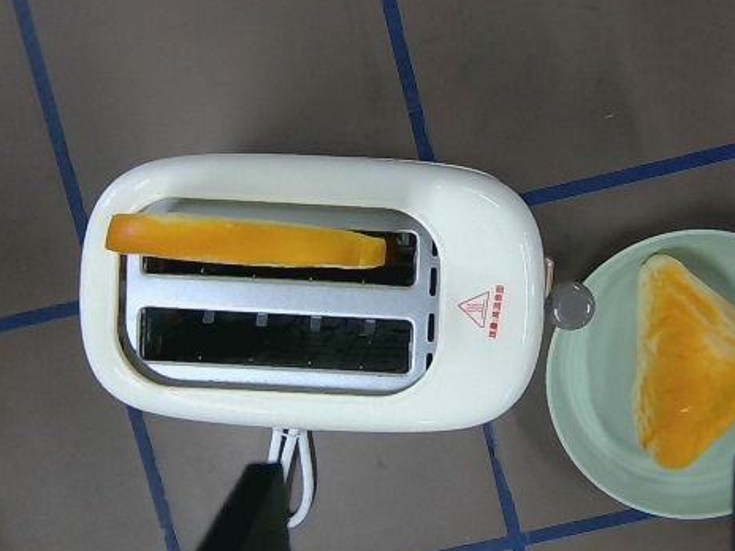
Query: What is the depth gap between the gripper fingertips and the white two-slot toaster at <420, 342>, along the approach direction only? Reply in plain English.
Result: Estimated 18.8 centimeters.
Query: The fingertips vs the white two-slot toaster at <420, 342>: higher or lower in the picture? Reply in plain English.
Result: The fingertips are lower in the picture.
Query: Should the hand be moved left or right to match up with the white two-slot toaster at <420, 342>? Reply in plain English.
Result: My answer: left.
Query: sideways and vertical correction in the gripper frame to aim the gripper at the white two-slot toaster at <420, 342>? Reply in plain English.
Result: The gripper should go 2.7 centimeters to the left and 2.3 centimeters down.
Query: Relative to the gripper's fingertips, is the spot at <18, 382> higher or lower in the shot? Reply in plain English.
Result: The spot at <18, 382> is higher in the shot.
